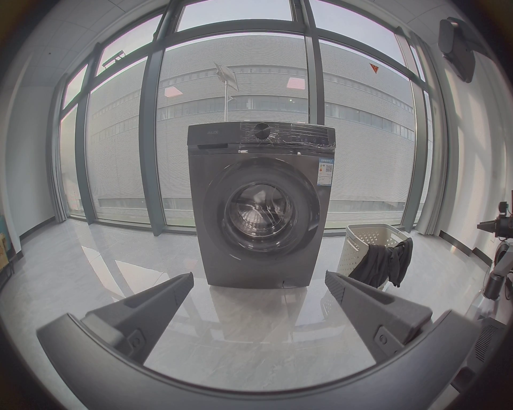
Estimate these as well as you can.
The dark grey washing machine measures fifty-eight centimetres across.
The depth of the dark grey washing machine is fifty-three centimetres.
From the lens, the basket is about sixty-four centimetres away.
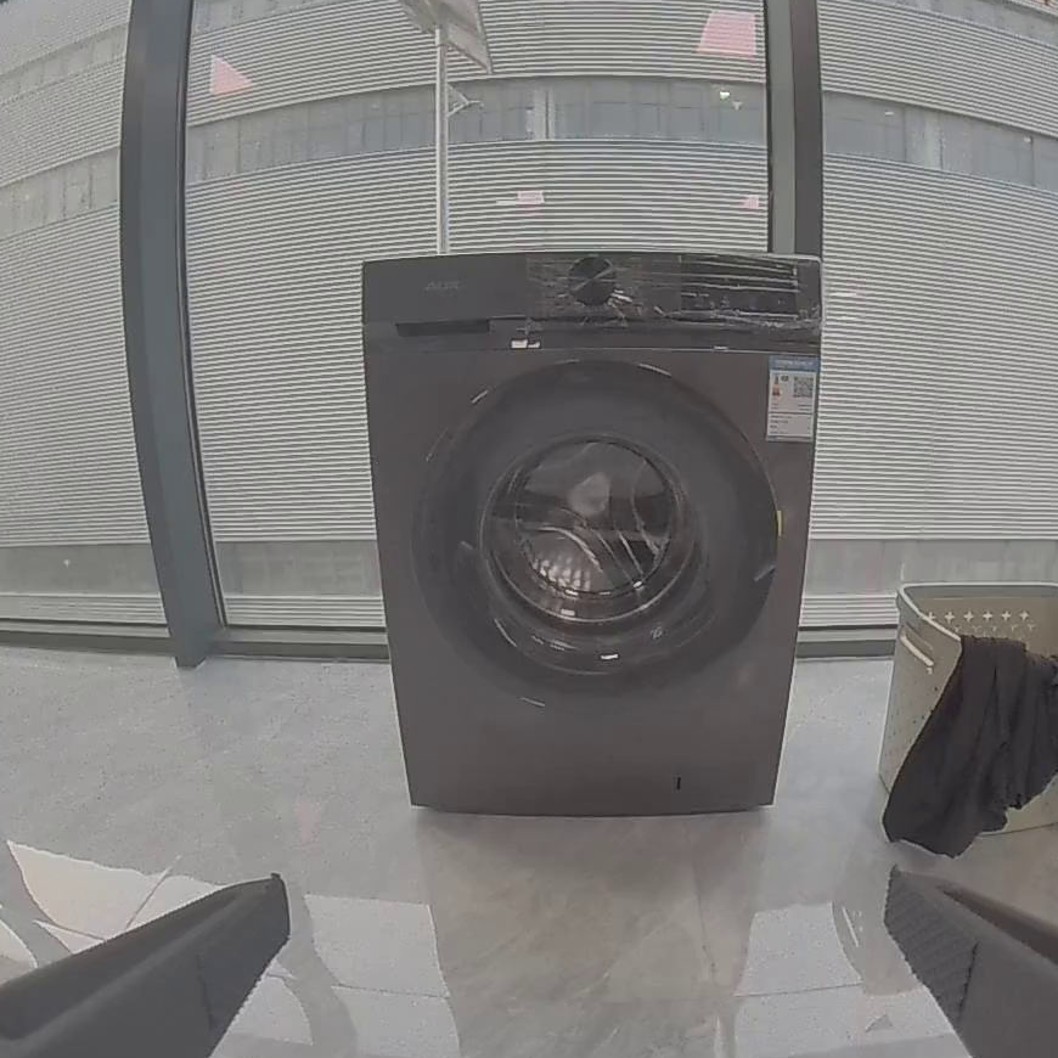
The depth of the dark grey washing machine is seventy-nine centimetres.
From the lens, the cream laundry basket is about ninety-eight centimetres away.
